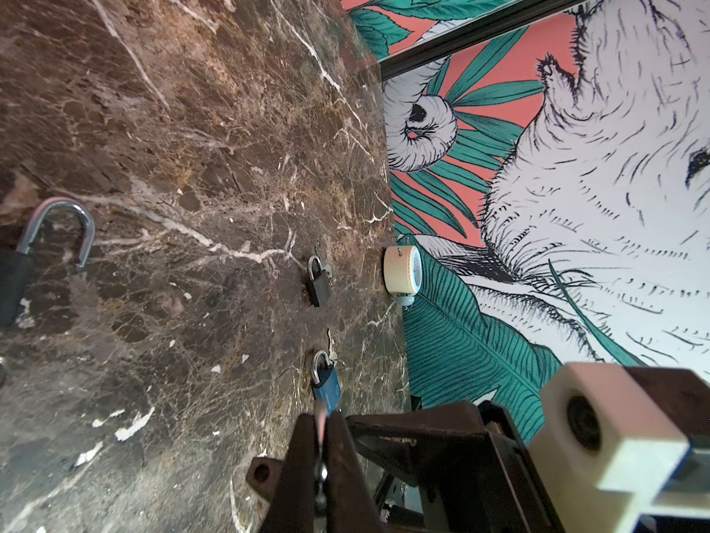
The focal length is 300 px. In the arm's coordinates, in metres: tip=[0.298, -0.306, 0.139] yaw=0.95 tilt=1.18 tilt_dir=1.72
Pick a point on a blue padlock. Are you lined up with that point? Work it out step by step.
Blue padlock: at (325, 380)
Going straight down, the gripper lands at: (105, 394)
Gap right in the picture ≈ 0.209 m
Gap up in the picture ≈ -0.017 m (measured parallel to the ground, though from here the point appears above the landing spot)
Picture right, in the arm's axes = (cos(yaw), sin(yaw)) = (cos(0.95), sin(0.95)) = (0.582, 0.813)
Picture up, in the arm's axes = (-sin(yaw), cos(yaw)) = (-0.813, 0.582)
Move = gap right * picture right + gap up * picture up = 0.209 * (0.582, 0.813) + (-0.017) * (-0.813, 0.582) = (0.135, 0.160) m
New position = tip + move = (0.298, -0.306) + (0.135, 0.160) = (0.433, -0.146) m
Length of the move = sqrt(0.135^2 + 0.160^2) = 0.209 m
Lined up (within 0.02 m)? 0.209 >= 0.02, so no
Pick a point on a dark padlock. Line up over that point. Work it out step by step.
Dark padlock: at (319, 289)
Going straight down, the gripper lands at: (105, 394)
Gap right in the picture ≈ 0.195 m
Gap up in the picture ≈ 0.072 m
Picture right, in the arm's axes = (cos(yaw), sin(yaw)) = (cos(0.95), sin(0.95)) = (0.582, 0.813)
Picture up, in the arm's axes = (-sin(yaw), cos(yaw)) = (-0.813, 0.582)
Move = gap right * picture right + gap up * picture up = 0.195 * (0.582, 0.813) + 0.072 * (-0.813, 0.582) = (0.055, 0.200) m
New position = tip + move = (0.298, -0.306) + (0.055, 0.200) = (0.353, -0.106) m
Length of the move = sqrt(0.055^2 + 0.200^2) = 0.207 m
Lined up before the move (within 0.02 m)? 0.207 >= 0.02, so no
